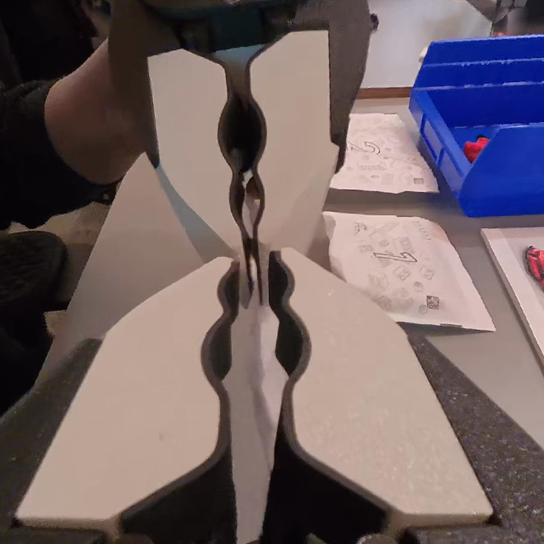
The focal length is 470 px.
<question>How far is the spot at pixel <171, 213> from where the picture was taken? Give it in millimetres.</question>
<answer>507 millimetres</answer>
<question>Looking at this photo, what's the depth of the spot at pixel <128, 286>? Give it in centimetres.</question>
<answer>42.6 centimetres</answer>
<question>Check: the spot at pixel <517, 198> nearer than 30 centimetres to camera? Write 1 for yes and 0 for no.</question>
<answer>0</answer>
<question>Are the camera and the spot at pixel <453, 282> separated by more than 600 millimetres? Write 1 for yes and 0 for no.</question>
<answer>0</answer>
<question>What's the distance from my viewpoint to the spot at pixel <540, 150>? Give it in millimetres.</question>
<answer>423 millimetres</answer>
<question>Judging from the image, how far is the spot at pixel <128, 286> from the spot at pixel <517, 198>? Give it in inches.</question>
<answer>14.9 inches</answer>
